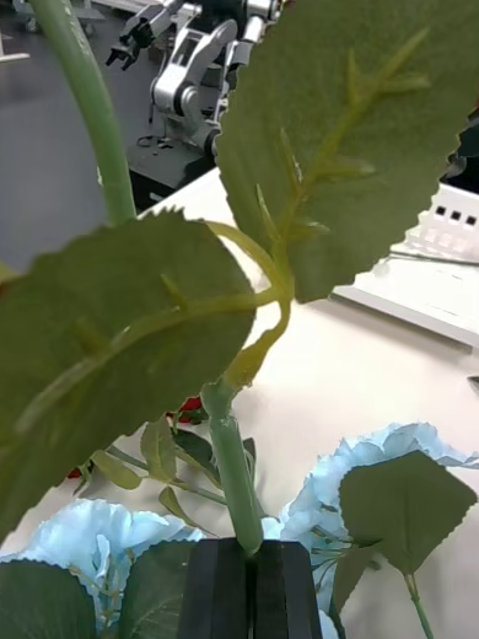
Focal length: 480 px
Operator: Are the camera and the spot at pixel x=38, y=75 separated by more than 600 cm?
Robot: no
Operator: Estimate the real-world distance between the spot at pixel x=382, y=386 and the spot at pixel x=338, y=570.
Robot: 27.8 cm
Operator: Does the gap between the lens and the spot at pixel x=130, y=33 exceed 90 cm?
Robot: yes
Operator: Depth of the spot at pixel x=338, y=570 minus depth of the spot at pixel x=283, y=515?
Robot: -5.5 cm
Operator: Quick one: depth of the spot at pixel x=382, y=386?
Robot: 54.7 cm
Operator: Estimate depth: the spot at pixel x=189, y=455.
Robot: 41.5 cm
